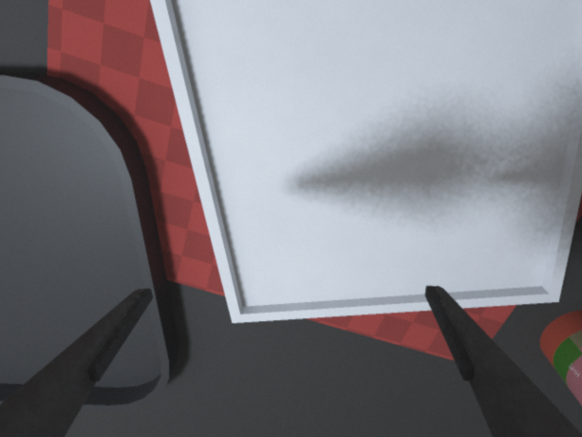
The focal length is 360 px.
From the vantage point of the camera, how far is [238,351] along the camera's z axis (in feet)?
0.864

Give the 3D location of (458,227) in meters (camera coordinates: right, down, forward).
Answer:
(0.096, 0.005, 0.201)

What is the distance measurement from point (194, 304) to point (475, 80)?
0.215 m

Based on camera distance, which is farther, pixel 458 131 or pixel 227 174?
pixel 227 174

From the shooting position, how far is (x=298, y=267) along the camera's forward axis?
22.1cm

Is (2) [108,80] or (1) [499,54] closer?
(1) [499,54]

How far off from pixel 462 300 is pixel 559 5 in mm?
159

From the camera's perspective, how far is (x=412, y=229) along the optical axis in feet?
0.669

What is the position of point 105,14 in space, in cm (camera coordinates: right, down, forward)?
(-8.8, -9.7, 17.0)

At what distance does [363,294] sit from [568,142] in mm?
140

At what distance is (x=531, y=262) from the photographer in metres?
0.208

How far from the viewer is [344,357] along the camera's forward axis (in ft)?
0.850

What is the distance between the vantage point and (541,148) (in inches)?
7.00

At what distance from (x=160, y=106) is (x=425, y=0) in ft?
0.455

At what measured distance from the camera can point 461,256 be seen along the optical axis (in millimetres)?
209

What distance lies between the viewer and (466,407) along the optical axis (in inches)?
10.73
